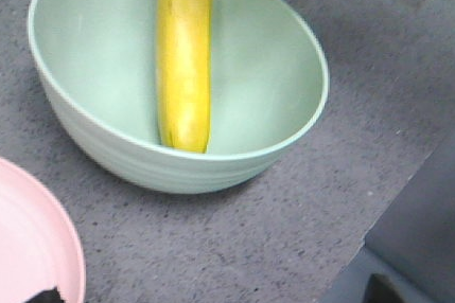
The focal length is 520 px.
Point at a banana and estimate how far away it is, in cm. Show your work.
Pixel: (184, 4)
Opposite edges: (156, 67), (209, 68)
Size in the image = sqrt((209 - 156)^2 + (68 - 67)^2) = 53 px
True size: about 4.0 cm
Distance from the camera = focal length * true size / size in the image = 520 * 4.0 / 53 = 39.2 cm
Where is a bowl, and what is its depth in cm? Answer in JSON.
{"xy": [89, 31], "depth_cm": 38.6}
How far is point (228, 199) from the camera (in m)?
0.397
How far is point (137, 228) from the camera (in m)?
0.363
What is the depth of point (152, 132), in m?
0.400
